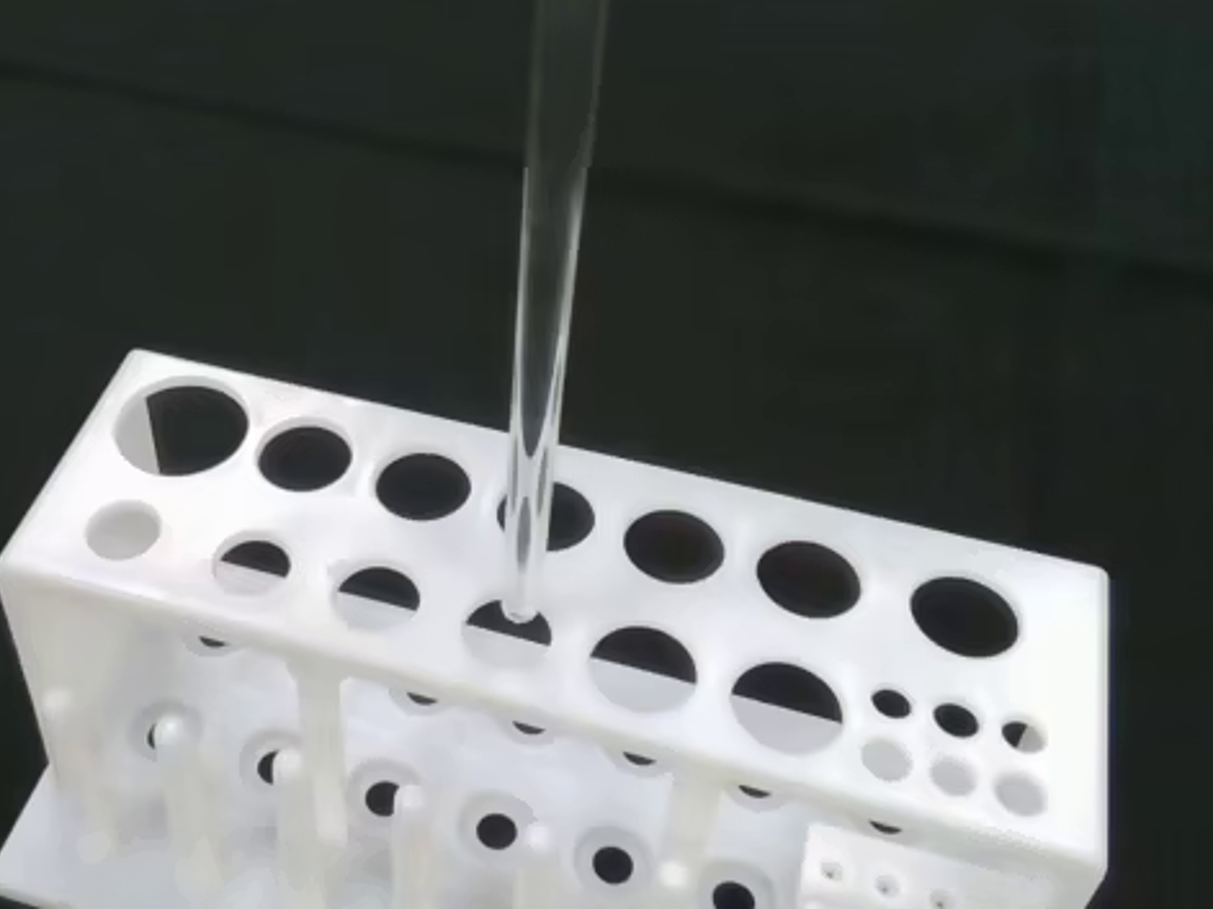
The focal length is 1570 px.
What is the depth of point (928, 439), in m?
0.481
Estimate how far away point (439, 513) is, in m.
0.372
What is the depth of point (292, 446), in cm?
37.9
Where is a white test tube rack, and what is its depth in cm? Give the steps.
Location: (596, 706)
Opposite edges: (11, 629), (1108, 629)
Apparent span = 1108 − 11 = 1097 px
Actual span ≈ 23.5 cm
Depth = focal length × actual span ÷ apparent span = 1570 × 23.5 ÷ 1097 = 33.6 cm
